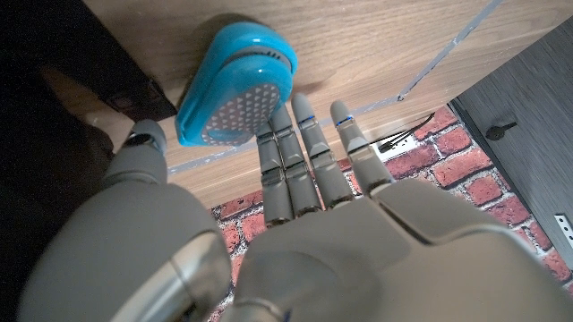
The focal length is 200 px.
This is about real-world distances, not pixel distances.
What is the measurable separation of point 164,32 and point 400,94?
291 millimetres

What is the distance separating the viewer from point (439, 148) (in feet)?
1.85

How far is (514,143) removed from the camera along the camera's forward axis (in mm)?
1246

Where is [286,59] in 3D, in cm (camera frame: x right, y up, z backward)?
(0.3, 5.4, -10.9)

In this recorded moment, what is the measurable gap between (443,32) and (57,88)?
0.920 ft

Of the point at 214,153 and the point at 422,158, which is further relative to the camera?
the point at 422,158

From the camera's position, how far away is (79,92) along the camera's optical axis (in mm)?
104

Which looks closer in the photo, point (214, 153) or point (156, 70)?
point (156, 70)

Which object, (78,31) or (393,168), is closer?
(78,31)

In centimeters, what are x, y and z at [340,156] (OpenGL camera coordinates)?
(14.7, 2.3, -50.2)

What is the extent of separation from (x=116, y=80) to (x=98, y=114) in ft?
0.10

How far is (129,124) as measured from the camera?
13.8 centimetres

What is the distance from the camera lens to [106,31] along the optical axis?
8.5 centimetres

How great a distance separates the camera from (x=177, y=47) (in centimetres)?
10.2

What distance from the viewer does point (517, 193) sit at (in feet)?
4.26

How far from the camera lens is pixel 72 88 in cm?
10.1
